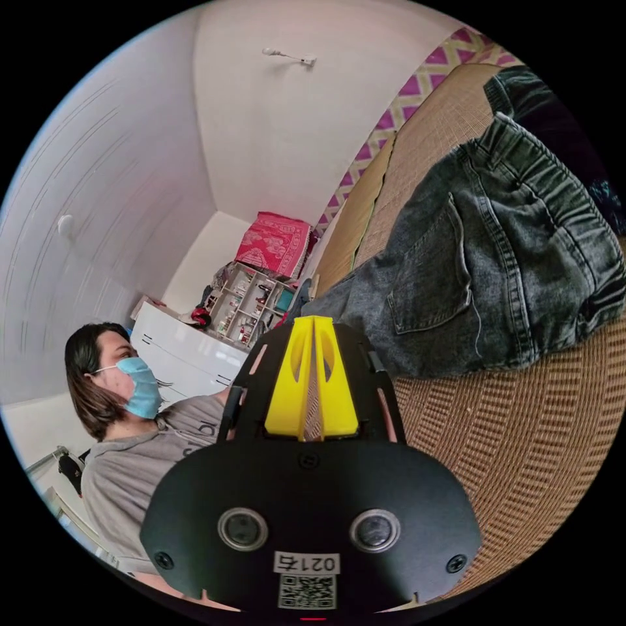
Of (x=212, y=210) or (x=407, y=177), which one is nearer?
(x=407, y=177)

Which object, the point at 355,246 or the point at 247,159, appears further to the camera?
the point at 247,159

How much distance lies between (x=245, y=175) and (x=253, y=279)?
2328 millimetres

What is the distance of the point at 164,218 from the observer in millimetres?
2683

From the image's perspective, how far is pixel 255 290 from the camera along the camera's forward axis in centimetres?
422.5

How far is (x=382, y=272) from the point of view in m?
0.52

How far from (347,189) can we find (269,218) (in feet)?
6.75

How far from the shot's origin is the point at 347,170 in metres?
2.26

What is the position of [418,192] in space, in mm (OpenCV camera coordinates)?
(223, -272, 305)

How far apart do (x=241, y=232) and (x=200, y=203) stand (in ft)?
4.35

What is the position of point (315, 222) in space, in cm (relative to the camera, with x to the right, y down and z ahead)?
(1.6, -207.7, 363.5)

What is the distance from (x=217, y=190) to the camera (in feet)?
11.33

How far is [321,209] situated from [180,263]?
3705mm

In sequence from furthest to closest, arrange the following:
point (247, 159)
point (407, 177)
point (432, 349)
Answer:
point (247, 159) > point (407, 177) > point (432, 349)

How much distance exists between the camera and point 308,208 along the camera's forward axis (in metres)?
3.36

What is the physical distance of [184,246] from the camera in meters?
3.70

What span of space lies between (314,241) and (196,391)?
4.04m

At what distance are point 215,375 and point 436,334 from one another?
371.3cm

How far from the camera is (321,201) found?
3059 mm

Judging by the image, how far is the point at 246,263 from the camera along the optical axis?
390.5 cm

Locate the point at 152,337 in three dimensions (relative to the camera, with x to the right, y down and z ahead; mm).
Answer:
(-3273, 371, 2820)

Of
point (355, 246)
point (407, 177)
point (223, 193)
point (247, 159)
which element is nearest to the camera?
point (407, 177)

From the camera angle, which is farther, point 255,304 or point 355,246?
point 255,304
